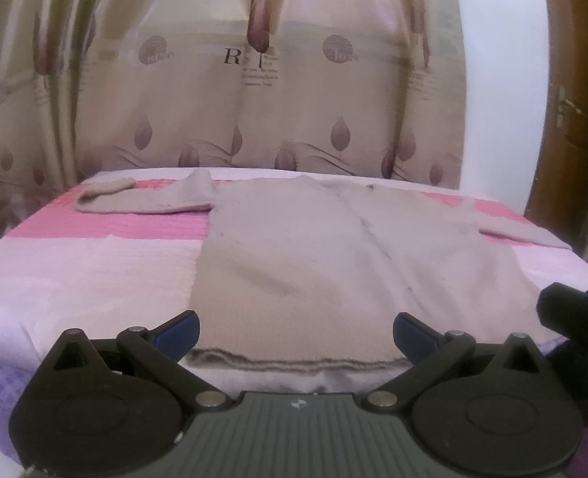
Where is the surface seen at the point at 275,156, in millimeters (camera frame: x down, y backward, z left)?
(-209, -726, 47)

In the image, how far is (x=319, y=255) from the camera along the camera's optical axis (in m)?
0.345

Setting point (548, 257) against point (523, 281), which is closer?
point (523, 281)

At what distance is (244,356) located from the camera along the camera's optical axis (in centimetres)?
19.4

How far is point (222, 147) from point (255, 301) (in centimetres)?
55.2

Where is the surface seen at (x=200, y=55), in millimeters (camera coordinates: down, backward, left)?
(-445, -588, 228)

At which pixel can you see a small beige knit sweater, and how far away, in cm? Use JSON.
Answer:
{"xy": [302, 249], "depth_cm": 35.4}

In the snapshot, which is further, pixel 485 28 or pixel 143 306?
pixel 485 28

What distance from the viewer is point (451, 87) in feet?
2.146

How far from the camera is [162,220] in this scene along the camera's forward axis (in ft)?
1.379

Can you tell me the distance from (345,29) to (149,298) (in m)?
0.714

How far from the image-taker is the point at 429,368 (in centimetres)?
7.1

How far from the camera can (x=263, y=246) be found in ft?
1.171

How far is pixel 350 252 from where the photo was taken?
14.02 inches

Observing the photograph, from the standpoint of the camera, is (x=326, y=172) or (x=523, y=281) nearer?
(x=523, y=281)

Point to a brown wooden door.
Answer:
[569, 120]

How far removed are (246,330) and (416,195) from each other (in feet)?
1.711

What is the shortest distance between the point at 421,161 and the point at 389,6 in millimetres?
442

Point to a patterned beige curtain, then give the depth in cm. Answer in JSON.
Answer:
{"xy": [262, 100], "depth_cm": 64.2}

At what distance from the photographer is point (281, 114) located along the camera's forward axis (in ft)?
2.222
